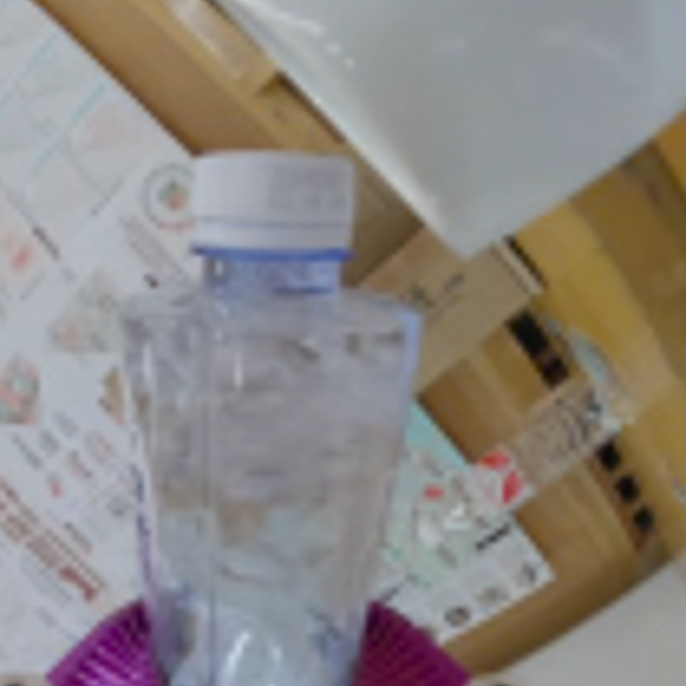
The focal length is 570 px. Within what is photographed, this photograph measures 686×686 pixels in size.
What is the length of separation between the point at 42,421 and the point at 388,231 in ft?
2.026

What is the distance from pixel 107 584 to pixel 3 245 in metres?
0.608

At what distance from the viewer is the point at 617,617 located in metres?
0.732

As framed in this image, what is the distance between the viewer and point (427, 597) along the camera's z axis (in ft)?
2.742

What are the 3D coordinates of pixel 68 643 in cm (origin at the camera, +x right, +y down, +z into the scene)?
(-53.8, 61.2, 94.4)

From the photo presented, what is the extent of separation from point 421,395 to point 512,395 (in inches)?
4.90

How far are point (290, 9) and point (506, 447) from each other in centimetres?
50.6

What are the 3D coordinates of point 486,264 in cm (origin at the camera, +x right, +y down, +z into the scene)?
(12.8, -6.9, 49.0)

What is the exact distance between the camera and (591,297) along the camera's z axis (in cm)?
28.2

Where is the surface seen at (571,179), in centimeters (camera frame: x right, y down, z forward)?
(4.0, -2.8, 8.9)

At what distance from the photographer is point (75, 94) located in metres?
0.662

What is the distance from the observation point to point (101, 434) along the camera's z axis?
2.615 ft

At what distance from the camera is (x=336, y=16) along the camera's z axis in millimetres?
73

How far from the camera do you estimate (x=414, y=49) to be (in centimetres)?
7.2

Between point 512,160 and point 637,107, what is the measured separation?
0.088 ft

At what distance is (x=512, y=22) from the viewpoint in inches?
2.75

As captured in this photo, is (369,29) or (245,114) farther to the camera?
(245,114)

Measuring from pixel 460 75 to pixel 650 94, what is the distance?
3.7cm

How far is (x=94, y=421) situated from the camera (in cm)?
79.1

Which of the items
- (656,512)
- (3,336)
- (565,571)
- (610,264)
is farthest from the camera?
(565,571)

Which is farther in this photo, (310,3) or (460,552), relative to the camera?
(460,552)

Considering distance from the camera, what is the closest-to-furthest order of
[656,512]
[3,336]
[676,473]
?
[676,473] → [656,512] → [3,336]

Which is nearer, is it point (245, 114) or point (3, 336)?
point (245, 114)
